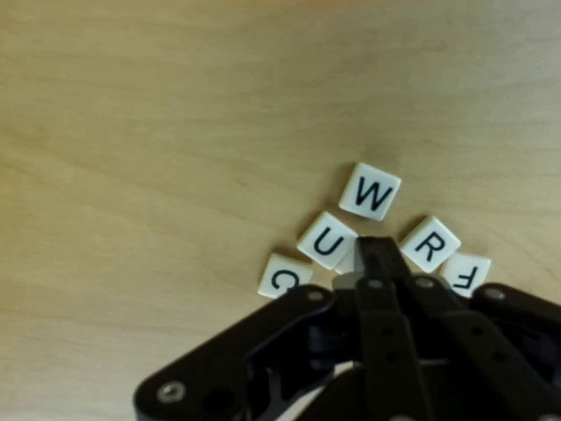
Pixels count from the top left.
Estimate the distance that separates point column 540, row 96 and point column 293, row 156. Use millimetres. Format: JSON
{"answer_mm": 94}
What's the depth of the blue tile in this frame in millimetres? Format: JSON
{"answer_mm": null}
From this vantage point, how far off is the C-like tile in millimetres? Format: JSON
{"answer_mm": 173}
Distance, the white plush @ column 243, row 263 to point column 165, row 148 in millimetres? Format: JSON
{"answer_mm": null}
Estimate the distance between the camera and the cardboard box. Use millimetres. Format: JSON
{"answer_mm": null}
what depth is point column 128, row 318 at
Use millimetres. Format: JSON
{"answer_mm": 183}
